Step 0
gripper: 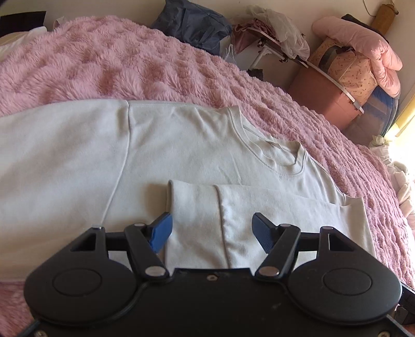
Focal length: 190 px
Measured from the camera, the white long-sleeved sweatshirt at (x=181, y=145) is 230mm away.
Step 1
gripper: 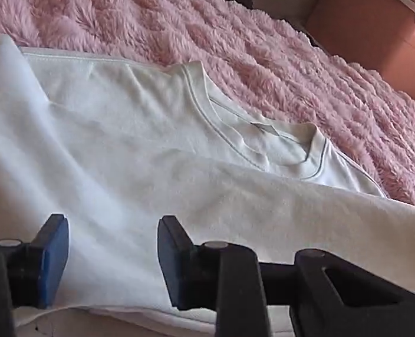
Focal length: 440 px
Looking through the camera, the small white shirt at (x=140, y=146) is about 297mm away.
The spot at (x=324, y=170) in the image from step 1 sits 467mm from the camera.
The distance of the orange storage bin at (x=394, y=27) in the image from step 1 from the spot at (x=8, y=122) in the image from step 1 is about 1444mm.
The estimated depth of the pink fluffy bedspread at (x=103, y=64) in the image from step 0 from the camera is 252mm.
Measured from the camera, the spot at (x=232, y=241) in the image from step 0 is 175mm away.
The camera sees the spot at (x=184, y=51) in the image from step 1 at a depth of 465mm.
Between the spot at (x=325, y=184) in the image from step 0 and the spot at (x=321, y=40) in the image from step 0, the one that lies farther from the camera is the spot at (x=321, y=40) in the image from step 0.
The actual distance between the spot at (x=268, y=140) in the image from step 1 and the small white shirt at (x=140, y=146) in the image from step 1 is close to 170mm.
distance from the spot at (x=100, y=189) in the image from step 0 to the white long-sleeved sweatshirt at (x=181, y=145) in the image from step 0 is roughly 114mm
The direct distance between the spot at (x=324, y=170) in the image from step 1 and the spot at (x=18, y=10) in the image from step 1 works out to 345mm.
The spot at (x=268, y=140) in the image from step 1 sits 430mm from the camera.
